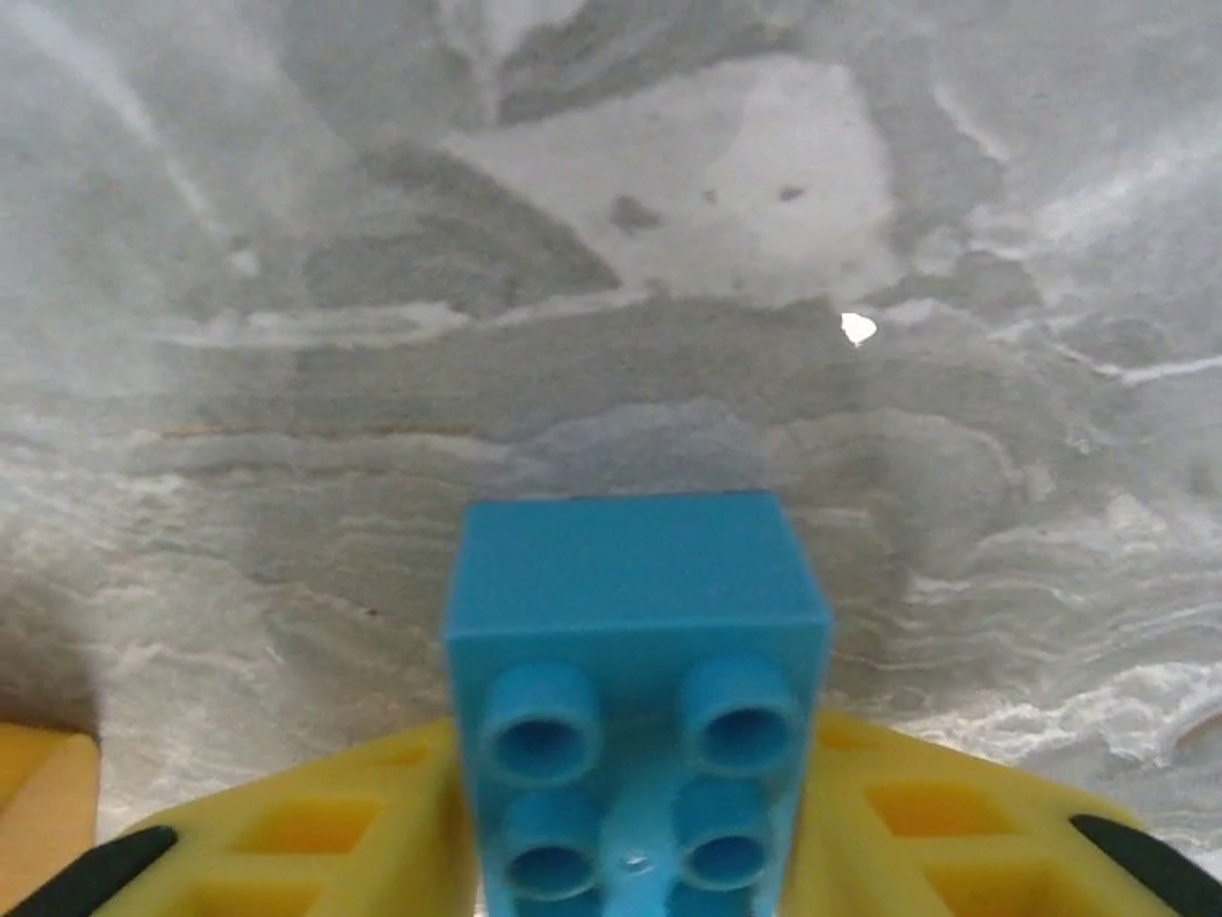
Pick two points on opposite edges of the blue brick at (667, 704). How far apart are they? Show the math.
Physical size ≈ 3.2 cm
Opposite edges: (455, 704), (814, 704)
Size in pixels = 814 − 455 = 359 px
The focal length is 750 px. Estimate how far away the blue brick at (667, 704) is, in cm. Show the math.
Distance from the camera = focal length × physical size / size in pixels = 750 × 3.2 / 359 = 6.7 cm
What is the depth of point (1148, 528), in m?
0.081
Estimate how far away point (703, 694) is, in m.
0.061
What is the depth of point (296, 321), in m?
0.064
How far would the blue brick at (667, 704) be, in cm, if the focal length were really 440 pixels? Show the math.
Distance from the camera = focal length × physical size / size in pixels = 440 × 3.2 / 359 = 3.9 cm
